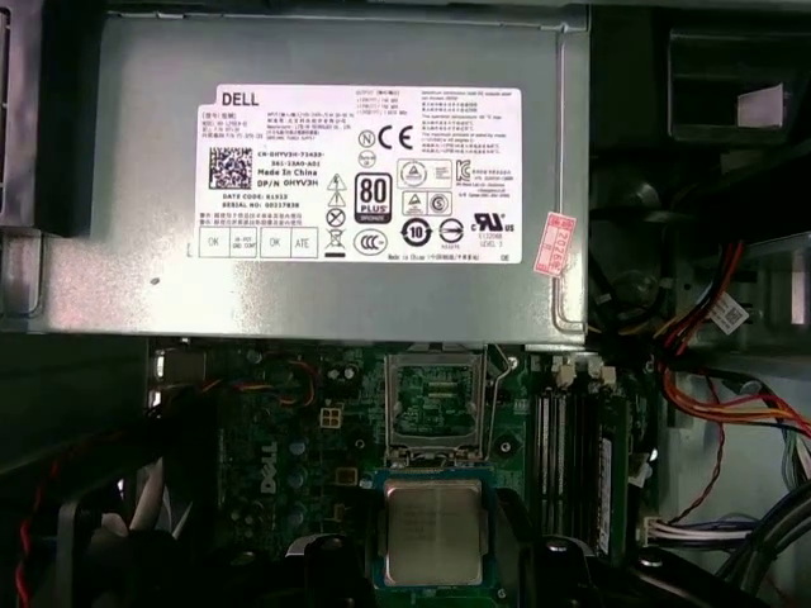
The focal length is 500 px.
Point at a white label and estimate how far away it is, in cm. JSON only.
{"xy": [317, 174], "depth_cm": 11.9}
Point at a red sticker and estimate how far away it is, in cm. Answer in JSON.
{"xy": [553, 252], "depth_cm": 12.0}
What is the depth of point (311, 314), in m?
0.119
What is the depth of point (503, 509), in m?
0.135
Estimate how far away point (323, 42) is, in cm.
12.0
